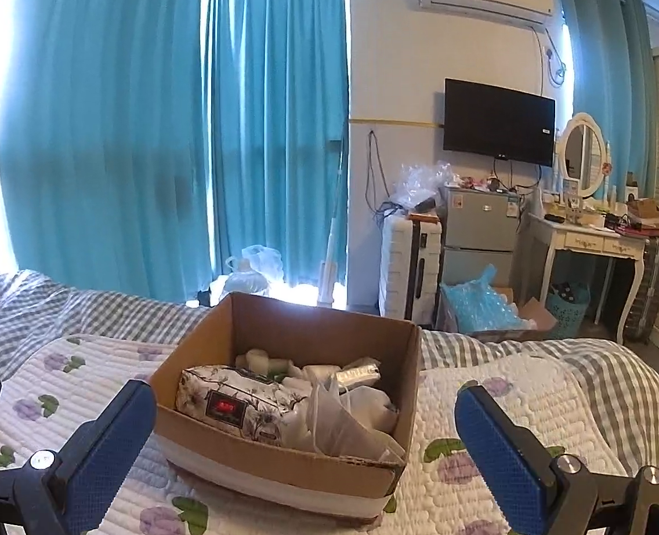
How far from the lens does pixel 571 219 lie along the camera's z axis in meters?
1.692

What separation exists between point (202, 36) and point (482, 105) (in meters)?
1.804

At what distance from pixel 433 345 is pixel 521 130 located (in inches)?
73.45

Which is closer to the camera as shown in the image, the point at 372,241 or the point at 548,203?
the point at 548,203

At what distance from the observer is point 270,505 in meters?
0.280

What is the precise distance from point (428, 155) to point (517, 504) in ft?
6.983

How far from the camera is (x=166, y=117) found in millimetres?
1681

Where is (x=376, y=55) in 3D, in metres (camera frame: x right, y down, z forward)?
(0.302, -1.278, 1.879)

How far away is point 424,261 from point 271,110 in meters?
1.317

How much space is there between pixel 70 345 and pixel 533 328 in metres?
1.593

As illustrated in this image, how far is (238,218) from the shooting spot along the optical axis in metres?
2.317

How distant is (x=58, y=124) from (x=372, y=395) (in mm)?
1388

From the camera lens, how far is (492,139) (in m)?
1.850

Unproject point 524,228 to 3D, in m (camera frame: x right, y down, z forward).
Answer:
(1.160, -0.241, 1.897)

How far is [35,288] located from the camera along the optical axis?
63.9 centimetres

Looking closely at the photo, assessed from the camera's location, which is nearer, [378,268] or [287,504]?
[287,504]

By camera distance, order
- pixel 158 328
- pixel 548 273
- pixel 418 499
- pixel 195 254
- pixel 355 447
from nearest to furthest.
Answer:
pixel 355 447 → pixel 418 499 → pixel 158 328 → pixel 548 273 → pixel 195 254

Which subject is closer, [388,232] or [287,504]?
[287,504]

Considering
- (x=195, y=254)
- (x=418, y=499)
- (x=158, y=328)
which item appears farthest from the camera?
(x=195, y=254)

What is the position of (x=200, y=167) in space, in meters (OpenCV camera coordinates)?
(-0.806, -0.637, 2.102)

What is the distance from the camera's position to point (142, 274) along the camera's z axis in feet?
5.326

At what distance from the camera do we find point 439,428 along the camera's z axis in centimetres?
36.5

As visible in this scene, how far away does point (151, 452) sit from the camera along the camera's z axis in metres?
0.310
